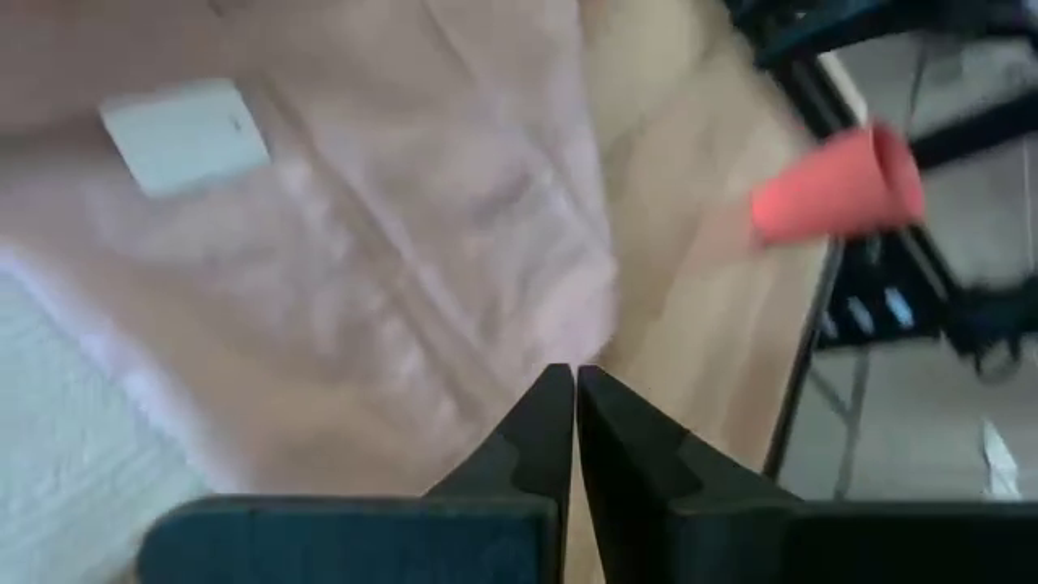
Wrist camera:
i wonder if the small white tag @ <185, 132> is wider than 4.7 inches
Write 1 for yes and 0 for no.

0

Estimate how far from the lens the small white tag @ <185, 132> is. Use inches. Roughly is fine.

9 inches

